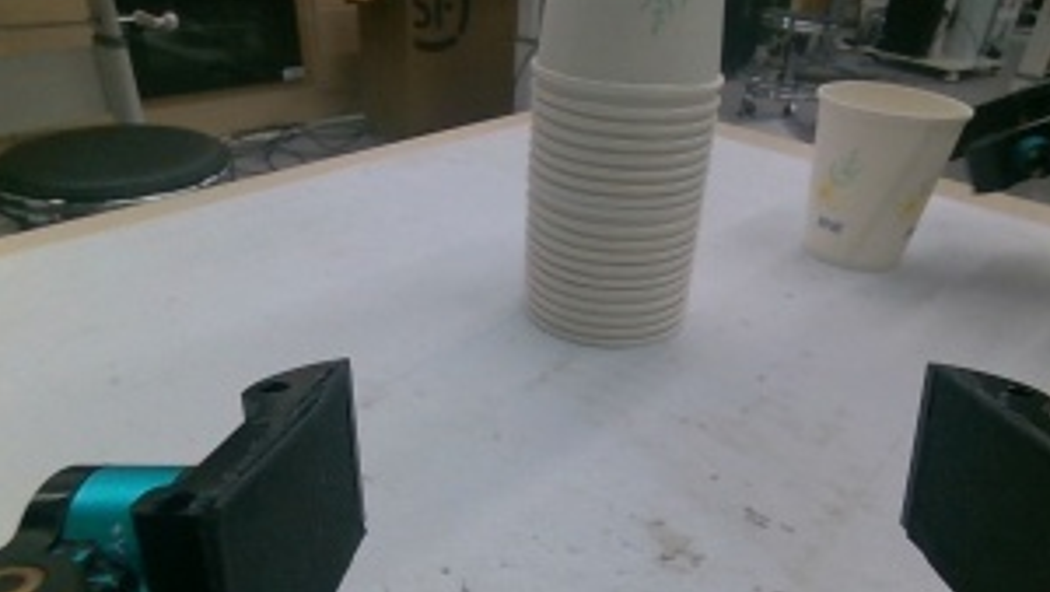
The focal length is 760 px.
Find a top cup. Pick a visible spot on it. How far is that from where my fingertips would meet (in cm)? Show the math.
Where the fingertips would meet: at (632, 449), depth ≈ 11.4 cm
Top cup: at (631, 29), depth ≈ 25.1 cm
Ahead = object depth - fingertip depth = 25.1 - 11.4 = 13.7 cm
Right of the fingertips ≈ 1.2 cm
Down from the fingertips ≈ -13.0 cm
Total distance = sqrt(ahead^2 + right^2 + down^2) = sqrt(13.7^2 + 1.2^2 + (-13.0)^2) = 18.9 cm
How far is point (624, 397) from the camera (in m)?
0.284
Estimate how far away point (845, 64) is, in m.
3.991
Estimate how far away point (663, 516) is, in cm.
23.2
